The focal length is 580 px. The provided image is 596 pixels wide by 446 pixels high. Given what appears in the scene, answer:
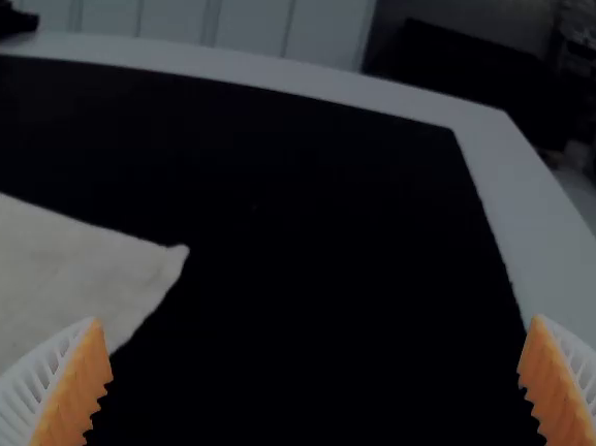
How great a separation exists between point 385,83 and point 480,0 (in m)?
3.137

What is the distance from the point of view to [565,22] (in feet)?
11.340

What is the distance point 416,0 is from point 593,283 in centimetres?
360.5

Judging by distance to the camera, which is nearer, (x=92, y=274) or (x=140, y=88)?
(x=92, y=274)

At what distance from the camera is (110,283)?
15.70 inches

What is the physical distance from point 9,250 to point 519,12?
4043 millimetres

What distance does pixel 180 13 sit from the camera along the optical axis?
11.199ft

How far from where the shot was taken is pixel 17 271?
1.268 ft

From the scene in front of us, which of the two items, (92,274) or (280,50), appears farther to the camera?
(280,50)

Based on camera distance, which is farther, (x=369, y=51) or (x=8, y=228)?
(x=369, y=51)

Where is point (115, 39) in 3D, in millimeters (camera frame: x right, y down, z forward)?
(-377, -380, 1062)

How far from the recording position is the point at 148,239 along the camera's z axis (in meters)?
0.459

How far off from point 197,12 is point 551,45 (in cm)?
252.9

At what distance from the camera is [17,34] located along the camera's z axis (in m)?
1.055

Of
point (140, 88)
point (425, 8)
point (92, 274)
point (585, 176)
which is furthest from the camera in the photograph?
point (425, 8)

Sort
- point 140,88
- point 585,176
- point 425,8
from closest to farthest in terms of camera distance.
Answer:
point 140,88 → point 585,176 → point 425,8

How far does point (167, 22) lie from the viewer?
3443mm

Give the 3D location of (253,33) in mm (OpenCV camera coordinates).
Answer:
(-285, -1209, 3450)

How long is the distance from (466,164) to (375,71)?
11.314ft

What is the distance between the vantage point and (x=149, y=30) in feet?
11.404

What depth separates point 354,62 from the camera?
137.15 inches

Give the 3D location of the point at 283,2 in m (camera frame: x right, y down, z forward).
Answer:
(-0.095, -1.383, 3.330)

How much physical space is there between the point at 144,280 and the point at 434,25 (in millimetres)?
3822
